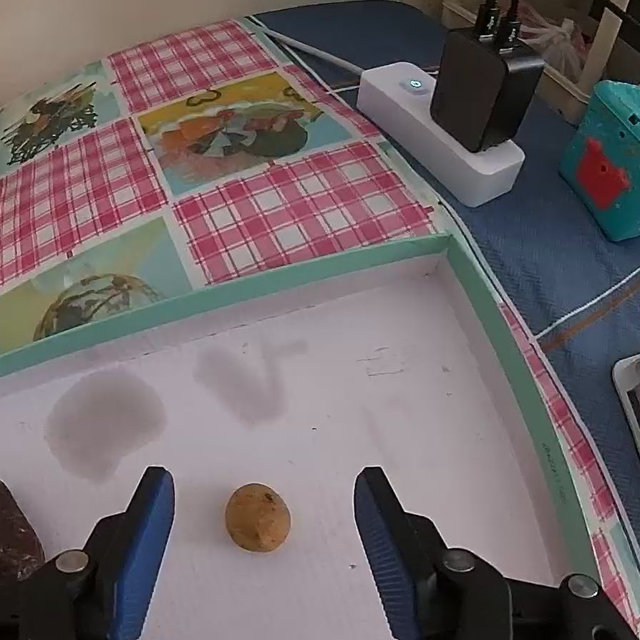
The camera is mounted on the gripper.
Q1. Suppose a coordinate system puts the power strip at column 396, row 94 at a lower x than the small brown round fruit at column 256, row 517. Toward which image side, left or right, does x increase?
A1. left

Q2. If the robot must leave behind whichever item appears nearer the top of the photo, which of the small brown round fruit at column 256, row 517 or the power strip at column 396, row 94 does it take?
A2. the small brown round fruit

Q3. In this photo, which edge of the power strip at column 396, row 94 faces toward the small brown round fruit at column 256, row 517: left or right?
A3. left

